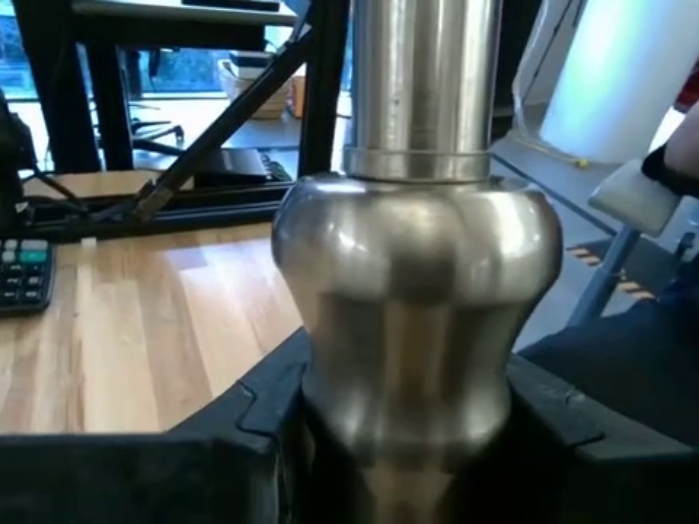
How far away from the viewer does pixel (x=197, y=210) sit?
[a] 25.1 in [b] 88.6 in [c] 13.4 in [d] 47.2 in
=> [a] 25.1 in
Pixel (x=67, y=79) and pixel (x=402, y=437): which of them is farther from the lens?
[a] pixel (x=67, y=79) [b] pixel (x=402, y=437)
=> [a] pixel (x=67, y=79)
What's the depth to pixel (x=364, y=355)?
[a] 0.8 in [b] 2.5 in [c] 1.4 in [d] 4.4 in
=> [b] 2.5 in
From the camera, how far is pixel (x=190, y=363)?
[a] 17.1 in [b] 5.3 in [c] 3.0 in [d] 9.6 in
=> [a] 17.1 in
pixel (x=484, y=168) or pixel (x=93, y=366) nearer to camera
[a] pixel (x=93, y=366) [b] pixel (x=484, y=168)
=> [b] pixel (x=484, y=168)
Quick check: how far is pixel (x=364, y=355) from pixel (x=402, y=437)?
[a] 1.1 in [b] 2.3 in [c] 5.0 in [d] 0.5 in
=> [d] 0.5 in
